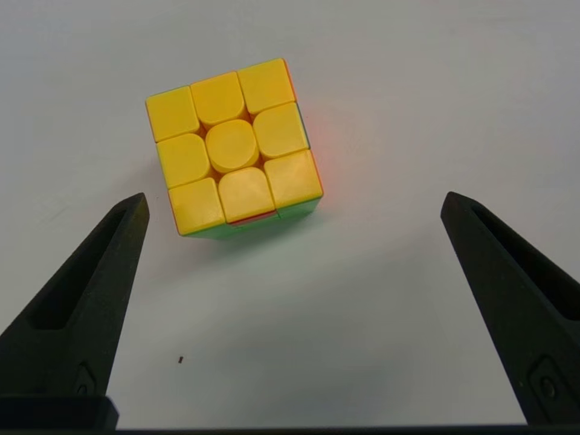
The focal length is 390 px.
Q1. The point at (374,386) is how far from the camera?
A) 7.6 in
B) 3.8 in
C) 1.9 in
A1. A) 7.6 in

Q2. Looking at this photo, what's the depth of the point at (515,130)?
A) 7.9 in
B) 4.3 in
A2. A) 7.9 in

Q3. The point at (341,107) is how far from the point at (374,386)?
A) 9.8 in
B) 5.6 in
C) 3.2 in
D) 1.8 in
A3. B) 5.6 in

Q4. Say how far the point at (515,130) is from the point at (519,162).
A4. 0.6 in

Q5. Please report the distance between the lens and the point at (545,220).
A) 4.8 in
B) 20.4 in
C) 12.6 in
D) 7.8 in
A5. D) 7.8 in

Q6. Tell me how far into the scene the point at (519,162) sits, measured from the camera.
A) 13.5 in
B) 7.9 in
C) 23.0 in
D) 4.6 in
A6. B) 7.9 in

